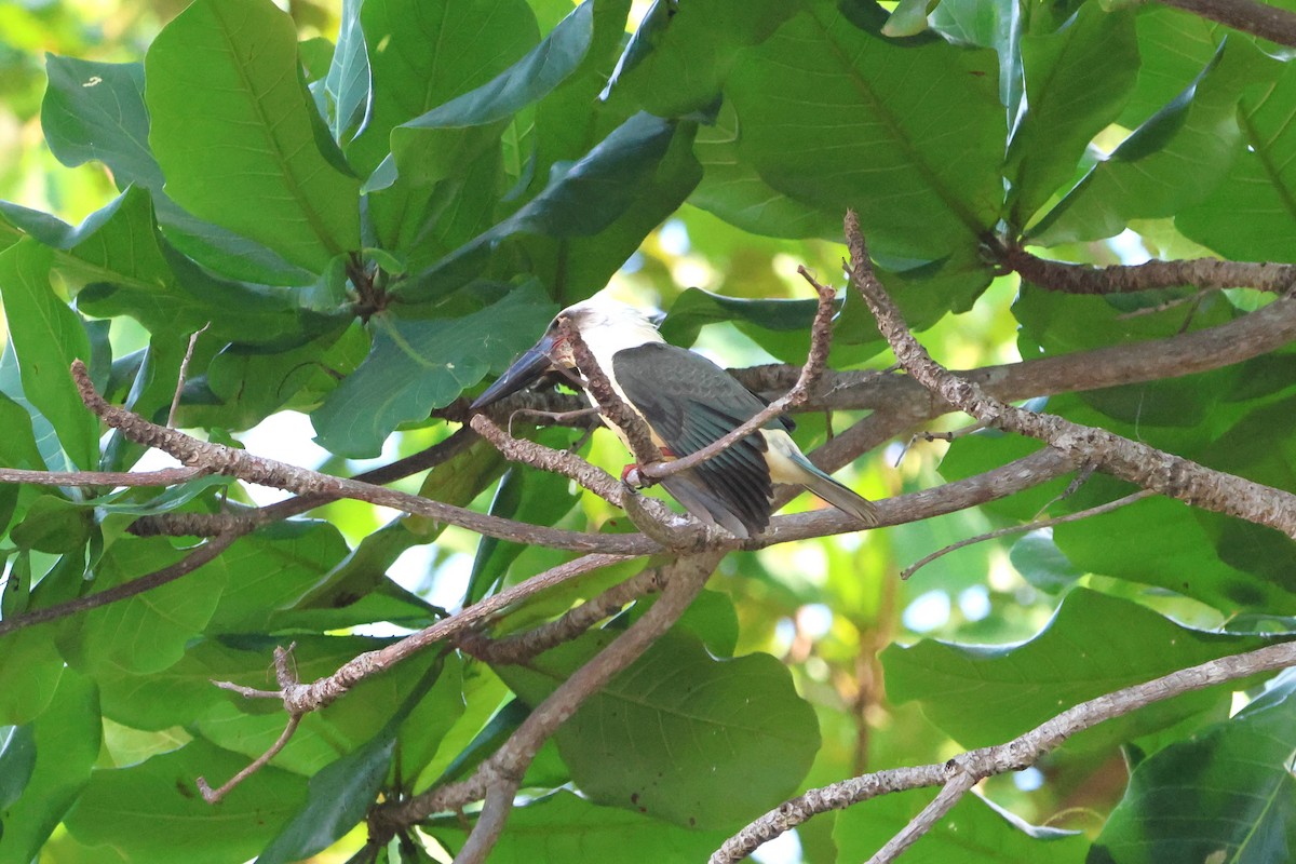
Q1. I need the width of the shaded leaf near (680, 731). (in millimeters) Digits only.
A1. 116

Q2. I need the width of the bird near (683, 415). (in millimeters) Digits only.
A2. 79

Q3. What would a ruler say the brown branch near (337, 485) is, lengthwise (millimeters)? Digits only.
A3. 295

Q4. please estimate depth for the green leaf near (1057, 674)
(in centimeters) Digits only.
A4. 124.6

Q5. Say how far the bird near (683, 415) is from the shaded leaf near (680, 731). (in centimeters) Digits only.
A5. 23.4

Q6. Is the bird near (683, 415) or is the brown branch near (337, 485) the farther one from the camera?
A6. bird

